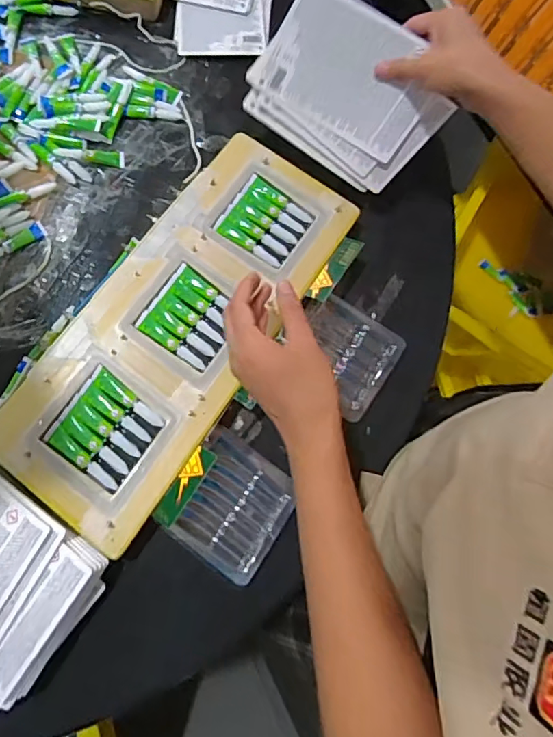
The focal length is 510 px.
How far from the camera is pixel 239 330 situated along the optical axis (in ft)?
1.293

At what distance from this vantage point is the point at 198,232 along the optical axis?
1.723 ft

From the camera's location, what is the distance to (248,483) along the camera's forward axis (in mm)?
531

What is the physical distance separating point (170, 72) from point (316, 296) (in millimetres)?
350

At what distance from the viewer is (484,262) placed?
3.416 feet

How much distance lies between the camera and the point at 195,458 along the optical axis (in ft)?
1.625

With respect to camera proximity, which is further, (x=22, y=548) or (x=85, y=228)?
(x=85, y=228)

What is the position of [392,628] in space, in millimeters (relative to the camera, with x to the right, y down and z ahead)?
(64, 150, 374)

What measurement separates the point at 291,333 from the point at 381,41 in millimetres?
321

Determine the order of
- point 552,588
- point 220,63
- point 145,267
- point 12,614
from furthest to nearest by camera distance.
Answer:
point 220,63 > point 145,267 > point 12,614 > point 552,588

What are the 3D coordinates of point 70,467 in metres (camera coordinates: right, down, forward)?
(-0.191, 0.085, 0.470)

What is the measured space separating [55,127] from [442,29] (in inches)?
16.27

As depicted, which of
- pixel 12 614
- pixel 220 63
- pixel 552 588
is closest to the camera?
pixel 552 588

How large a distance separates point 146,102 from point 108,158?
9.2 cm

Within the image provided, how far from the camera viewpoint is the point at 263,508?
1.750 ft

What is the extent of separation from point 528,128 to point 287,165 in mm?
231

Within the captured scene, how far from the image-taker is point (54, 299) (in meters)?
0.518

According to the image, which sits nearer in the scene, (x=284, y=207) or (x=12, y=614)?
(x=12, y=614)

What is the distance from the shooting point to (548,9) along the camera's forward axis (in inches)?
23.00

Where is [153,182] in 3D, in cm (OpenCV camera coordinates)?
(-14.6, -22.2, 56.0)

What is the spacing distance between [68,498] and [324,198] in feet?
1.306

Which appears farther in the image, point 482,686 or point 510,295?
point 510,295

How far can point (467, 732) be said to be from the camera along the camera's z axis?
0.866ft
